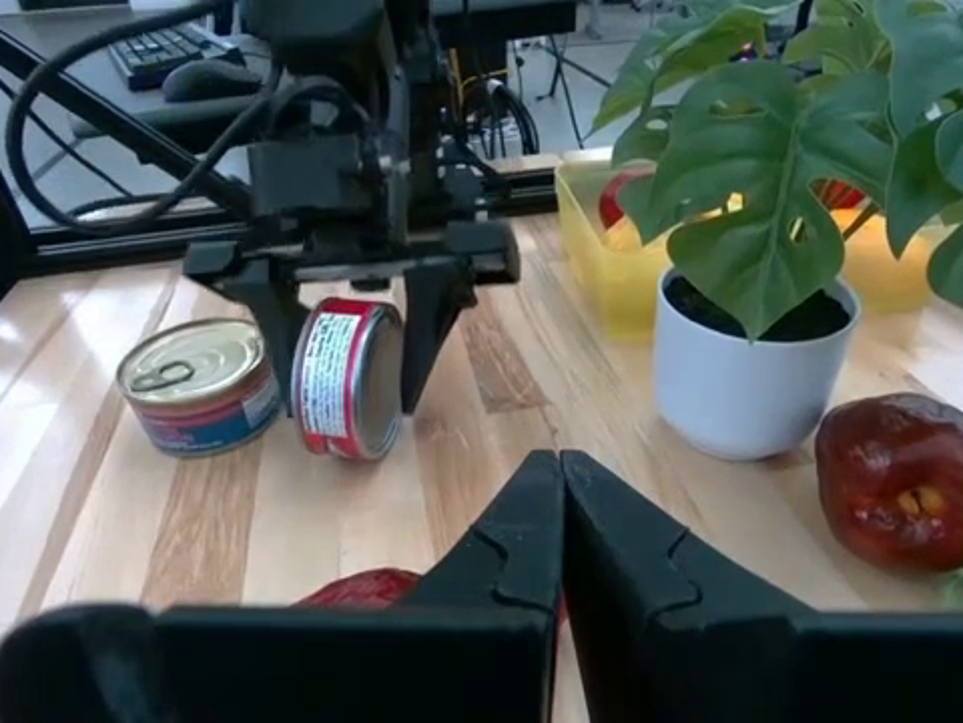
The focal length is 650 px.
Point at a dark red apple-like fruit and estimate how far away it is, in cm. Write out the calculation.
Pixel: (917, 470)
Edges: (918, 394), (918, 571)
Apparent size = 571 − 394 = 177 px
Actual size ≈ 7.2 cm
Depth = focal length × actual size ÷ apparent size = 650 × 7.2 ÷ 177 = 26.4 cm
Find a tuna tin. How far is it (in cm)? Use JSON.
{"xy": [195, 374], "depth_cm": 36.6}
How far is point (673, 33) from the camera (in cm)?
25.6
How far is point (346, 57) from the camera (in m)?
0.28
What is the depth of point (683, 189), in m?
0.23
